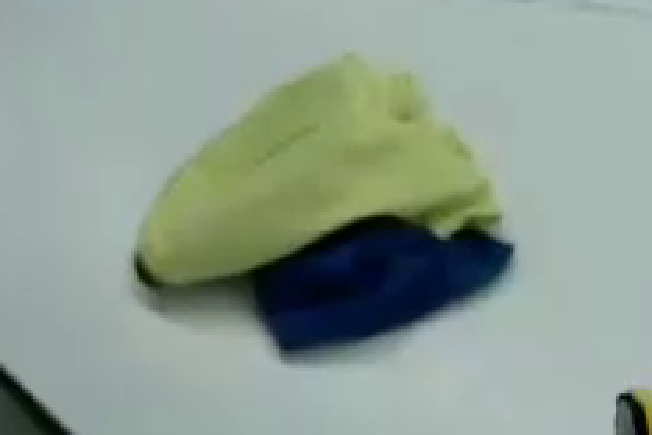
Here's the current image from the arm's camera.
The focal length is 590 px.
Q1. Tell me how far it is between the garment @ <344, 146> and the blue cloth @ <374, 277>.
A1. Approximately 0.083 meters.

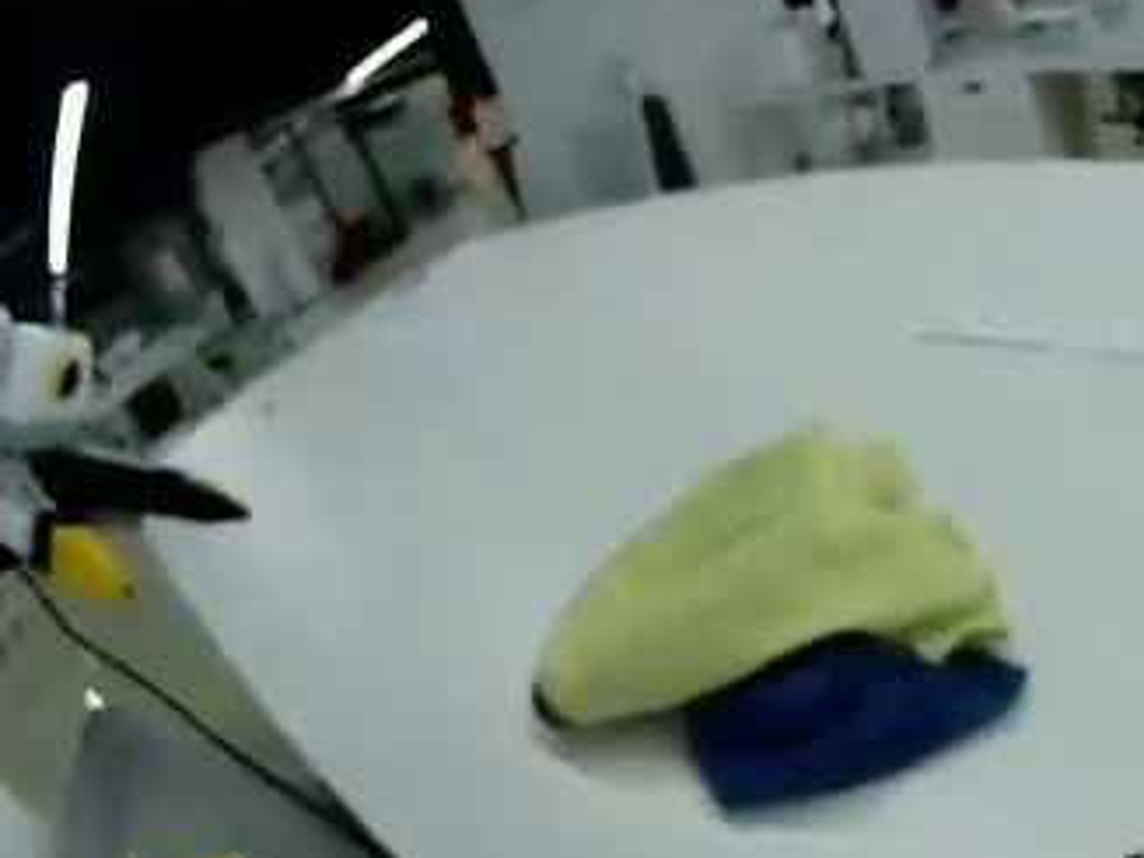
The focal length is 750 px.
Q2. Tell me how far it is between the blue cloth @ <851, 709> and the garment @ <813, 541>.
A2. Approximately 0.080 meters.

